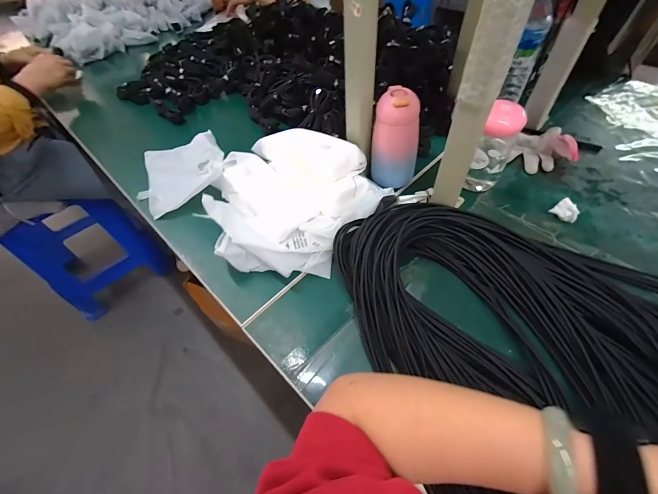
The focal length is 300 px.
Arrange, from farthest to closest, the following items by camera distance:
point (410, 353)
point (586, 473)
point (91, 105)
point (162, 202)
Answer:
point (91, 105), point (162, 202), point (410, 353), point (586, 473)

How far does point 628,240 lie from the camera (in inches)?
17.42

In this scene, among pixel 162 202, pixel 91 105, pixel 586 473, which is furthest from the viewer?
pixel 91 105

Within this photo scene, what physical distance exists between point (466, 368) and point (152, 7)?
169.7 centimetres

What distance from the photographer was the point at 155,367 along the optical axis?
3.501 ft

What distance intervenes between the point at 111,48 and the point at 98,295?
927 millimetres

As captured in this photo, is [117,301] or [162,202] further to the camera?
[117,301]

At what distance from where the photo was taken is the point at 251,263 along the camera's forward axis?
43.1 cm

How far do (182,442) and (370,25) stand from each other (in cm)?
128.7

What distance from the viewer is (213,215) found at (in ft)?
1.479

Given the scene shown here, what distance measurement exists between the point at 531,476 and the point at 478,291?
24.4 centimetres

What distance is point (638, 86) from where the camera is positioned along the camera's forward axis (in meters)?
0.699

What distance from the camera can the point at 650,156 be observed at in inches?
22.01

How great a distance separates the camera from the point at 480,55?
11.37 inches

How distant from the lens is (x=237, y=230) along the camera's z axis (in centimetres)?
43.6

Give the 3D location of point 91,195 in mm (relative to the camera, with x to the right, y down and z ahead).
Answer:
(-819, -179, 1035)

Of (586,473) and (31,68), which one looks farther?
(31,68)

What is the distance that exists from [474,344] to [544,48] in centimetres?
55.9

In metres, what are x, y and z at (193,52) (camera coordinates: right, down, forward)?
(-0.410, -0.588, 0.908)

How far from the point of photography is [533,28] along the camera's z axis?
1.690 feet

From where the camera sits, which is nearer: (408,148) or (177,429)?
(408,148)

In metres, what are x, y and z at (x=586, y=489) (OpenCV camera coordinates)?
(0.143, 0.134, 0.166)

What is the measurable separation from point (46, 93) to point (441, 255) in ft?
3.727
